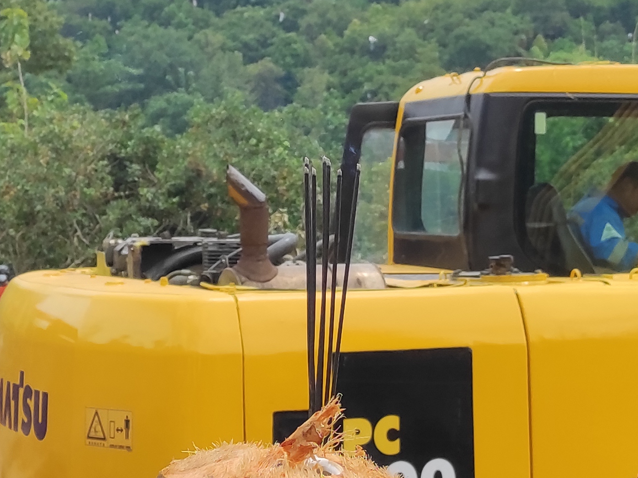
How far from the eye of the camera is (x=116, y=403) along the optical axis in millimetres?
5000

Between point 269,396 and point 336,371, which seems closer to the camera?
point 336,371

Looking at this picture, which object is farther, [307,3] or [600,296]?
[307,3]

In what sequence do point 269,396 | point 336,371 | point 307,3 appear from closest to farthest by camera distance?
point 336,371 → point 269,396 → point 307,3

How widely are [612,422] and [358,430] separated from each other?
0.82 m

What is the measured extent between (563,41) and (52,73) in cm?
2121

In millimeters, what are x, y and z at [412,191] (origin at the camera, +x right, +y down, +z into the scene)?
(407, -209, 7275)

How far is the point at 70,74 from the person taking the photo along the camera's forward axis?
4280 centimetres

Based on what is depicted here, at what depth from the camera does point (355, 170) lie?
2.38m

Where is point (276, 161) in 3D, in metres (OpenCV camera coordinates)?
(-0.54, -0.99, 21.25)

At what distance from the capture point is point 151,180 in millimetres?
20458

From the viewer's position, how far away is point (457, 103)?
6.79m

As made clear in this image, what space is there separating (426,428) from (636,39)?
142 ft

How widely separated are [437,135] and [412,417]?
2282 millimetres

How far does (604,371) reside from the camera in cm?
514

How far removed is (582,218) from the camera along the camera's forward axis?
6722 mm

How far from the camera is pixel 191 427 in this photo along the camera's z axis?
4.88 metres

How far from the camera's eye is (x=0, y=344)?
587 centimetres

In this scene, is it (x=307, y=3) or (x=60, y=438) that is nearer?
(x=60, y=438)

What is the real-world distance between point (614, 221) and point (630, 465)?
5.81ft

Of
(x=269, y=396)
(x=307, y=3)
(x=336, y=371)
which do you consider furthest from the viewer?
(x=307, y=3)

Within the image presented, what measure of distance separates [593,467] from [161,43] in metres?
52.5

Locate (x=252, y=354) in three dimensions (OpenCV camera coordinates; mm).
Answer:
(-193, 336, 4890)
